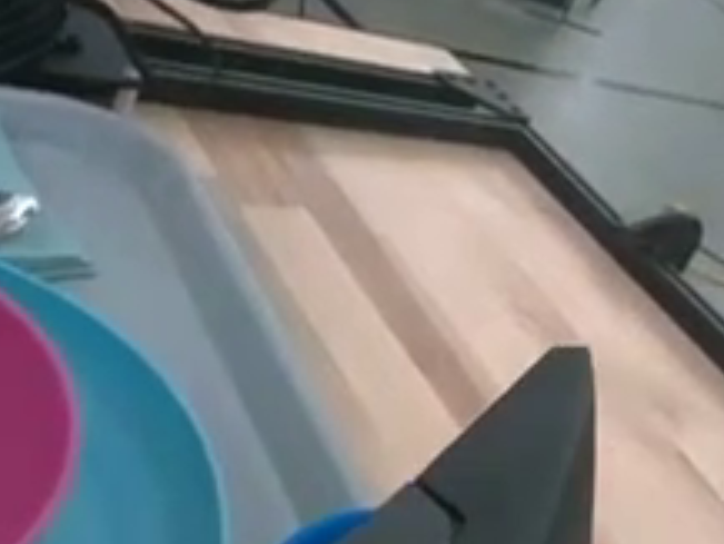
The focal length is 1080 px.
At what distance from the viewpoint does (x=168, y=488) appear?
15.37 inches

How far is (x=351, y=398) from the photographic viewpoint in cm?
50.8

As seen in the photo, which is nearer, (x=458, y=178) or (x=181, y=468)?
(x=181, y=468)

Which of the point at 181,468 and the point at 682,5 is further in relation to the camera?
the point at 682,5

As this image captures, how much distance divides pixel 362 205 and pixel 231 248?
0.549ft

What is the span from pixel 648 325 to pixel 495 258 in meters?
0.107

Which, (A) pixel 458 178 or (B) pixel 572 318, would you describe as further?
(A) pixel 458 178

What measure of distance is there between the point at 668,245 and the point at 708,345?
0.316ft

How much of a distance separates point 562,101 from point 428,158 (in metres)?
3.213

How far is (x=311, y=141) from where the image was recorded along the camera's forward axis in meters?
0.720

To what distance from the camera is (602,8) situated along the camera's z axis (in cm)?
512.0

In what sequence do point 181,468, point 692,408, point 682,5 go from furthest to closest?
point 682,5
point 692,408
point 181,468

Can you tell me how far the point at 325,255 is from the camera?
60.4cm

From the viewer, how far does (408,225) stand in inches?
26.40

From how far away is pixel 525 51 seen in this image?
4184 millimetres

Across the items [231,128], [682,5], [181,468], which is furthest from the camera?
[682,5]

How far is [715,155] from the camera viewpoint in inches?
158.08

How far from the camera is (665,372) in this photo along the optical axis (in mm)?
634

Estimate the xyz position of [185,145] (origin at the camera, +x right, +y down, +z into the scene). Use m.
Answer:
(-0.098, -0.074, 0.651)

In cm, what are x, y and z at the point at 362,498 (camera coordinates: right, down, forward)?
(0.2, 8.3, 41.4)

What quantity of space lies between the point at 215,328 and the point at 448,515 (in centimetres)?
42.7

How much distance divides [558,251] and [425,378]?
8.29 inches

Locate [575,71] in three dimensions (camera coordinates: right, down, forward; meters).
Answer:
(0.851, -0.796, 4.237)
